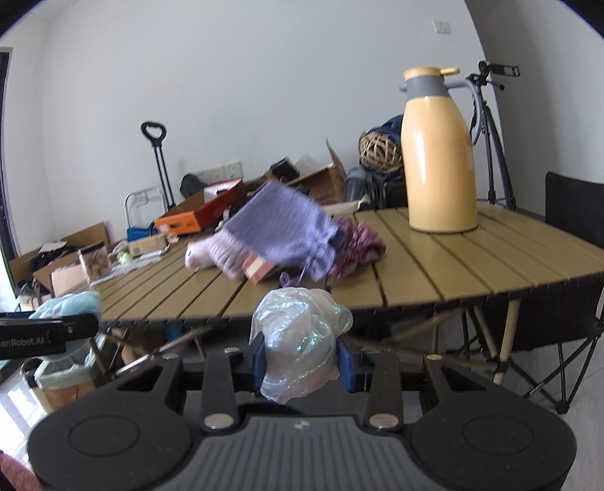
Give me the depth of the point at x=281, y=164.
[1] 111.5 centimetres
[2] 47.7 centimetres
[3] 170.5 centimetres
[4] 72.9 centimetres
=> 1
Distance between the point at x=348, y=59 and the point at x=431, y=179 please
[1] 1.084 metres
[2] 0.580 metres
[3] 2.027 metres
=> 1
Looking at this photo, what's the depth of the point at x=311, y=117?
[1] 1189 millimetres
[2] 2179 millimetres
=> 1
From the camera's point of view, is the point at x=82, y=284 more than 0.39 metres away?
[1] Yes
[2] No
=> 1
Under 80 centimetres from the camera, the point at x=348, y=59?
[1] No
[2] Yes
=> 1
